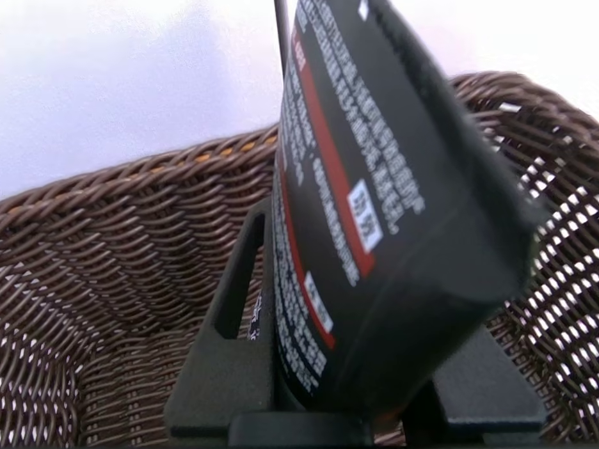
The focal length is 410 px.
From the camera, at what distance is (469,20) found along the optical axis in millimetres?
172

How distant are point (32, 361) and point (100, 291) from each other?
0.145 feet

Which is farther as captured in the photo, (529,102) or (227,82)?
(529,102)

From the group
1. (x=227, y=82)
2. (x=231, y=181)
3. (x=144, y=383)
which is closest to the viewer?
(x=227, y=82)

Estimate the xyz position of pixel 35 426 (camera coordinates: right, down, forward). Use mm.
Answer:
(-121, 92, 184)

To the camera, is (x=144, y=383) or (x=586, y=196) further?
(x=144, y=383)

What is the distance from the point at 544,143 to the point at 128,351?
23.6 centimetres

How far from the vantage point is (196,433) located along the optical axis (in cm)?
6.5

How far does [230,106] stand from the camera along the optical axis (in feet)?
0.560

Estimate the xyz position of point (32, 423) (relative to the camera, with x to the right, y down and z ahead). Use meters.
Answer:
(-0.121, 0.090, 0.182)

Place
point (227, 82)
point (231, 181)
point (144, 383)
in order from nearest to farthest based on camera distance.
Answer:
point (227, 82) < point (231, 181) < point (144, 383)

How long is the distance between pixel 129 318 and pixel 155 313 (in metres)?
0.014

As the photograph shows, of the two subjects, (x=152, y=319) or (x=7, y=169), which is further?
(x=152, y=319)

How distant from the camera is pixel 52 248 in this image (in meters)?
0.180

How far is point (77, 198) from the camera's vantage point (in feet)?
0.546

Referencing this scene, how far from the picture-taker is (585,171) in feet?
0.578

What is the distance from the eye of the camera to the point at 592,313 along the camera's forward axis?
0.184m

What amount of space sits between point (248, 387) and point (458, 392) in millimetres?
36

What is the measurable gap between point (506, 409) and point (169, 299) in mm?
189

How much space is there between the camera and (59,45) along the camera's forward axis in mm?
133

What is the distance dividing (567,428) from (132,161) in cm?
23.1

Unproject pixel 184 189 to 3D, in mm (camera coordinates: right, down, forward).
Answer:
(-50, -16, 180)

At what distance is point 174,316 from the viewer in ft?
0.766
